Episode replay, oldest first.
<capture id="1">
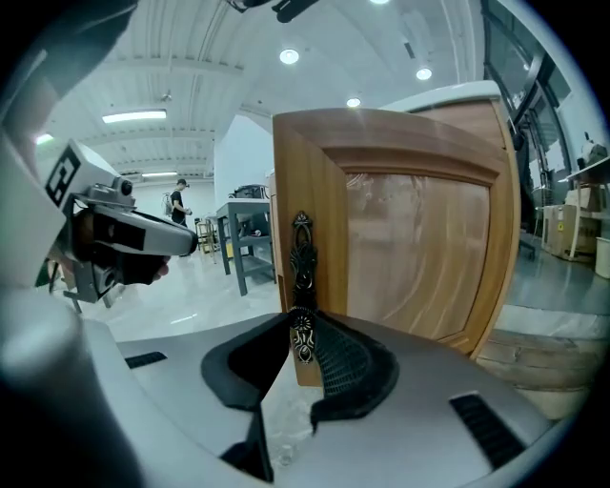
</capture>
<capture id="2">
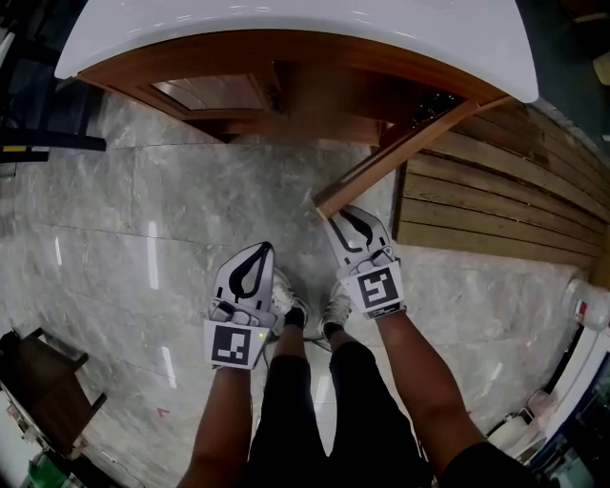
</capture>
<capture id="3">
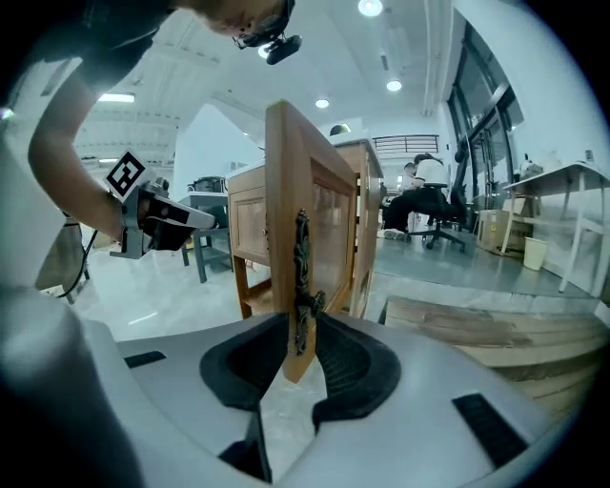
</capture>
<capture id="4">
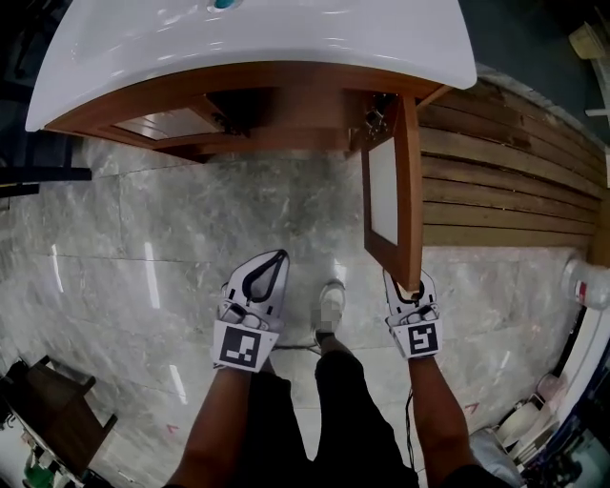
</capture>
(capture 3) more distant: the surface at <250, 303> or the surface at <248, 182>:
The surface at <250, 303>
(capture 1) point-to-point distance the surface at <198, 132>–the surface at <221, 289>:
3.6 metres
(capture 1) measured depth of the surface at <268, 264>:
1.2 metres
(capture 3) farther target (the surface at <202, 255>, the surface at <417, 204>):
The surface at <417, 204>
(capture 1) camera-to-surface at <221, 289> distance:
1.2 metres
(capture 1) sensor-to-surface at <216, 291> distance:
1.2 metres
